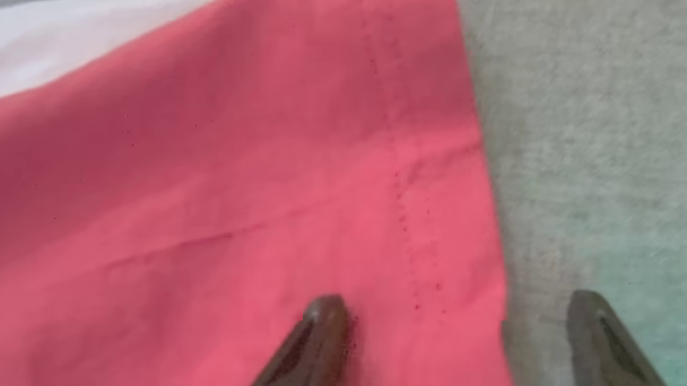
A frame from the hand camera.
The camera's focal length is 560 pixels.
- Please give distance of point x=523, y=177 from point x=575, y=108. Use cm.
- Looks like 1.9 centimetres.
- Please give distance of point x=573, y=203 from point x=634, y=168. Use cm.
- Looks like 1.4 centimetres.
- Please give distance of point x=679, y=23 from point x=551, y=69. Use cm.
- Looks like 2.8 centimetres.
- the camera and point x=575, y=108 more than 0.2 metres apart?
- no
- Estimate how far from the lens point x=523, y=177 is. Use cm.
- Maybe 10.2 centimetres.
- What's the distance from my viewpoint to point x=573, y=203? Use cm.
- It's roughly 9.6 centimetres from the lens.
